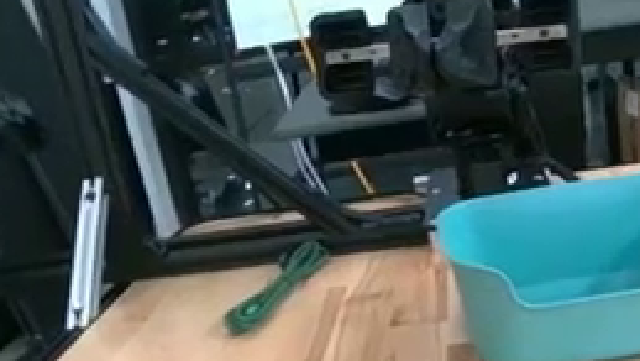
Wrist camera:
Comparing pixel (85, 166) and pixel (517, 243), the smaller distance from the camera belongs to pixel (517, 243).
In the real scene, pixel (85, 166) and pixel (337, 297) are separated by 28.6 cm, point to point.
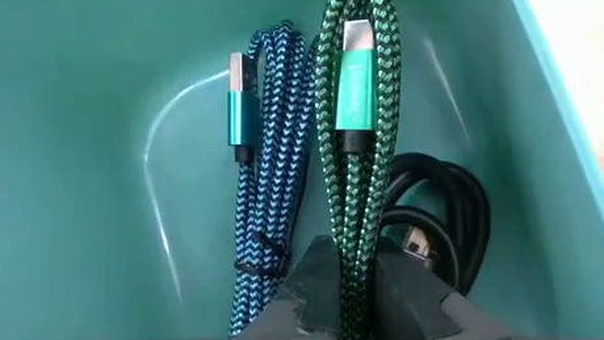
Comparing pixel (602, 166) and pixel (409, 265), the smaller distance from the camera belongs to pixel (409, 265).
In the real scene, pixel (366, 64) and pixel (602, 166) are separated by 8.2 cm, point to point.
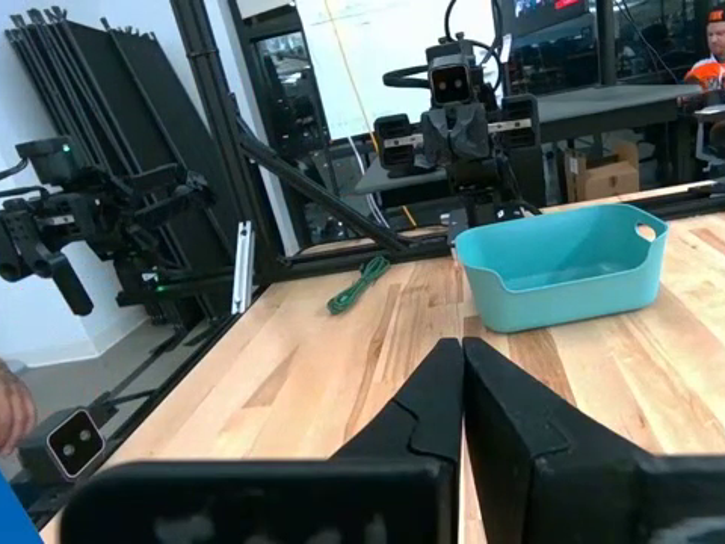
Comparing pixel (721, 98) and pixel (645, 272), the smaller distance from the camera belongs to pixel (645, 272).
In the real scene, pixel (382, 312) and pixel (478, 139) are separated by 23.5 cm, point to point.
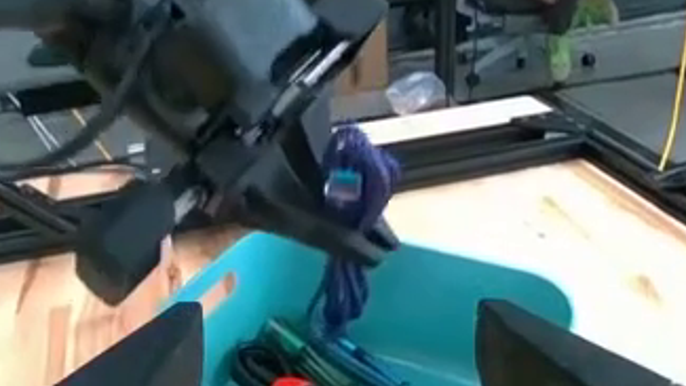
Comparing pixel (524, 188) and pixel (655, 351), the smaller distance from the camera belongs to pixel (655, 351).
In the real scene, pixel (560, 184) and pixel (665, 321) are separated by 20.6 cm, point to point.
